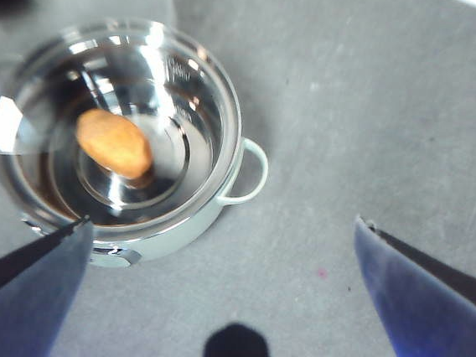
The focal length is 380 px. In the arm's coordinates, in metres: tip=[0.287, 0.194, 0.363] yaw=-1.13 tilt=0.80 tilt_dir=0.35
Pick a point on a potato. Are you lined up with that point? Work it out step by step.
Potato: pixel (112, 142)
Spot straight below the gripper: (198, 296)
Gap right in the image ≈ -0.101 m
Gap up in the image ≈ 0.143 m
Image right, in the arm's axes = (cos(yaw), sin(yaw)) = (cos(-1.13), sin(-1.13)) = (0.427, -0.904)
Image up, in the arm's axes = (-sin(yaw), cos(yaw)) = (0.904, 0.427)
Move = gap right × image right + gap up × image up = -0.101 × (0.427, -0.904) + 0.143 × (0.904, 0.427) = (0.086, 0.152) m
Goal = tip + move = (0.287, 0.194) + (0.086, 0.152) = (0.373, 0.346) m
Length of the move = √(0.086² + 0.152²) = 0.175 m
Lined up (within 0.02 m)? 0.175 ≥ 0.02, so no
